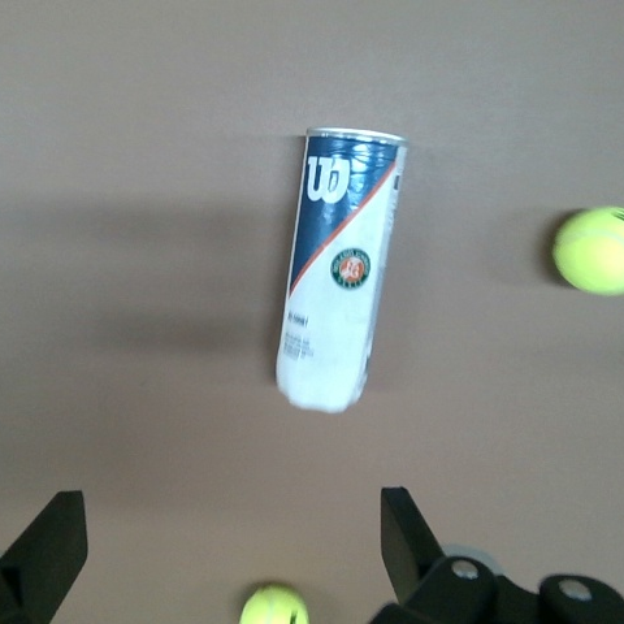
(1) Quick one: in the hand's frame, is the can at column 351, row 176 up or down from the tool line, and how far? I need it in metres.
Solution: It's 0.13 m up.
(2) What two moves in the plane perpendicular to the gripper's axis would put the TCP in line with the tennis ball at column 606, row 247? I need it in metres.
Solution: Shift 0.26 m right and 0.08 m up.
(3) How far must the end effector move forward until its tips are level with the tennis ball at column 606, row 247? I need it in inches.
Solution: Approximately 8 in.
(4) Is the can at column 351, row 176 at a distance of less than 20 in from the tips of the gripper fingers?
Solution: Yep.
